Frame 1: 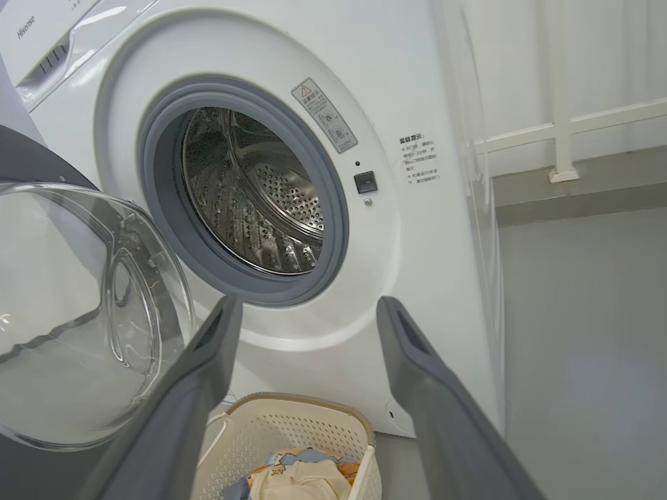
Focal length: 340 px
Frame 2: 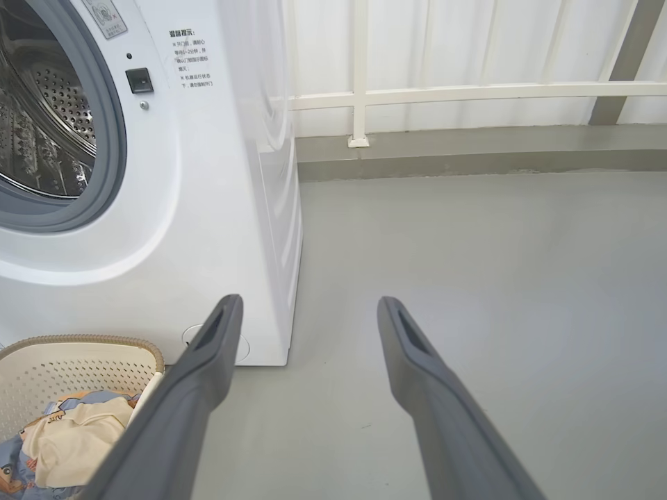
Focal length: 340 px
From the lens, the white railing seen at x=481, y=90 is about 105.2 cm away.
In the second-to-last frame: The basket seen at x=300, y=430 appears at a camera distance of 58.5 cm.
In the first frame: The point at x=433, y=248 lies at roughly 35.4 cm from the camera.
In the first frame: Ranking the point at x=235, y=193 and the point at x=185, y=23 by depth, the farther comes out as the point at x=235, y=193.
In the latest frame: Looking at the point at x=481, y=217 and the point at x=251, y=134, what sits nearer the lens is the point at x=251, y=134.
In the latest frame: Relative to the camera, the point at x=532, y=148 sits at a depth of 111.2 cm.
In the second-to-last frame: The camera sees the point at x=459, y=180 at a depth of 31.3 cm.
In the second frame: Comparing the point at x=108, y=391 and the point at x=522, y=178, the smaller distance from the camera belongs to the point at x=108, y=391.
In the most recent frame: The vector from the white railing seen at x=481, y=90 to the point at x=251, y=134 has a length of 94.5 cm.
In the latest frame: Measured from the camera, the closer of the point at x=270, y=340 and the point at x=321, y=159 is the point at x=270, y=340.
